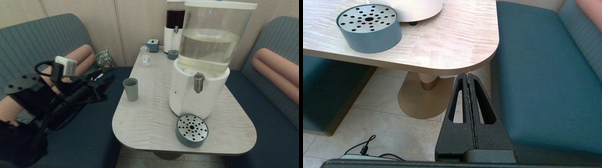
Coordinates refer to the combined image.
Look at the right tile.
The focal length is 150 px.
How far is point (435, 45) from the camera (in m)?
0.35
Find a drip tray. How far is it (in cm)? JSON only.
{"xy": [369, 27], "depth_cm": 30.0}
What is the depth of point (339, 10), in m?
0.44
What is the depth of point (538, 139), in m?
0.56
